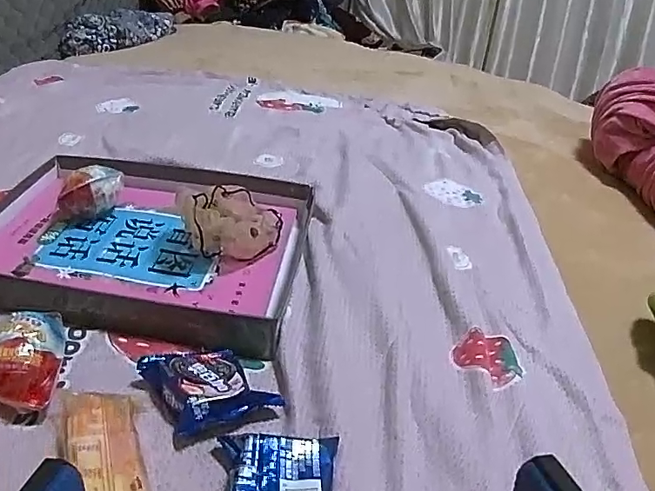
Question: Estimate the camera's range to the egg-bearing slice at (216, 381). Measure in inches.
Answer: Not found

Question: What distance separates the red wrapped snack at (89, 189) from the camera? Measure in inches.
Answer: About 19.0 inches

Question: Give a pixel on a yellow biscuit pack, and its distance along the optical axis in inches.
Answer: (105, 461), 10.0 inches

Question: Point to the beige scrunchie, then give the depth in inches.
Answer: (232, 221), 17.9 inches

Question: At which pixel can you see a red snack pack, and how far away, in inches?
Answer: (23, 368), 11.5 inches

